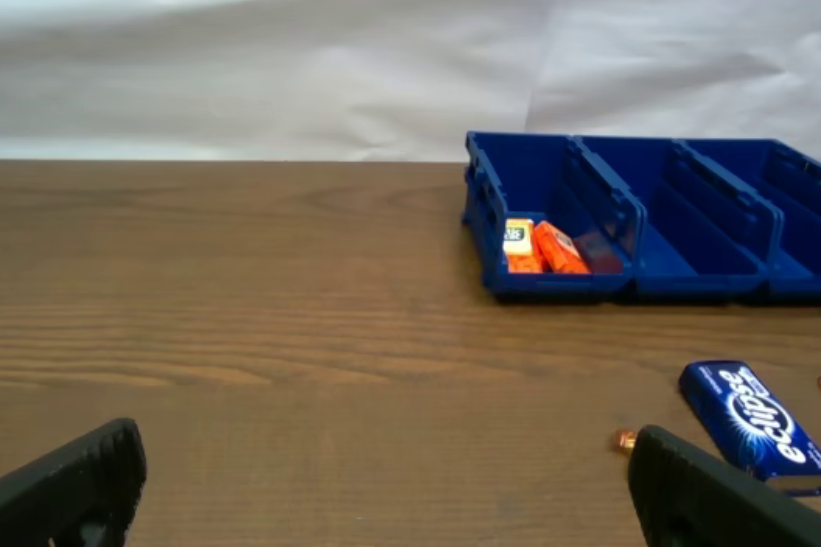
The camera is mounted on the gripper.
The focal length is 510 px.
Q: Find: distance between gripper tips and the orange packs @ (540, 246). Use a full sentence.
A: The distance from the fingertips to the orange packs @ (540, 246) is 13.3 in.
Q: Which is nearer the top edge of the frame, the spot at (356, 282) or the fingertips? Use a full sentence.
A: The spot at (356, 282) is nearer the top of the frame than the fingertips.
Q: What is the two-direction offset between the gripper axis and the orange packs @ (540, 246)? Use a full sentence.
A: Aligning the claw with the orange packs @ (540, 246) in the gripper's own frame takes 4.4 in to the right and 3.5 in down.
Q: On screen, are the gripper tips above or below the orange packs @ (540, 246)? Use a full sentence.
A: The gripper tips appear below the orange packs @ (540, 246) in the image.
